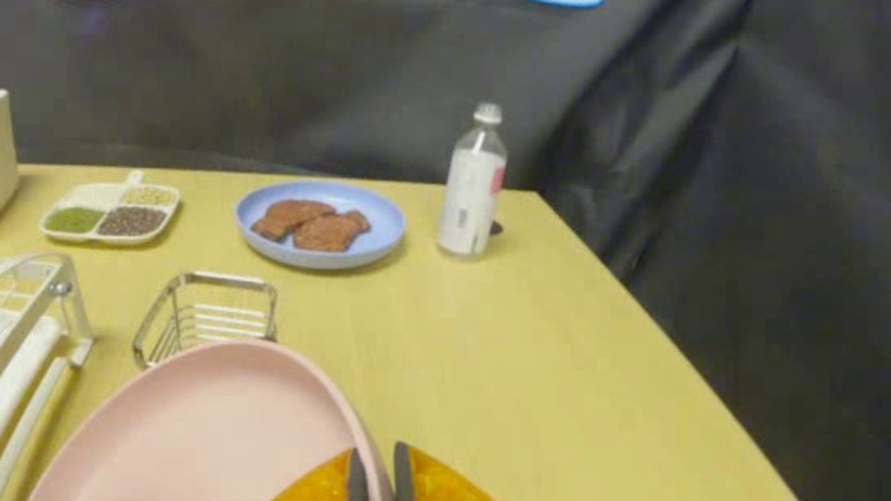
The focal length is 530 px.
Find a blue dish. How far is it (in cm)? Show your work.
Position in the image: (351, 197)
Edge pixels: (236, 225), (405, 225)
Apparent span = 405 - 236 = 169 px
Physical span: about 20.5 cm
Depth = focal length * physical span / apparent span = 530 * 20.5 / 169 = 64.3 cm
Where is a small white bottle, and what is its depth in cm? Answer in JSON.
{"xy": [481, 152], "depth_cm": 57.3}
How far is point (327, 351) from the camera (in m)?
0.461
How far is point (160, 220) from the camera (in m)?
0.601
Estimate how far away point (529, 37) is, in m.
0.795
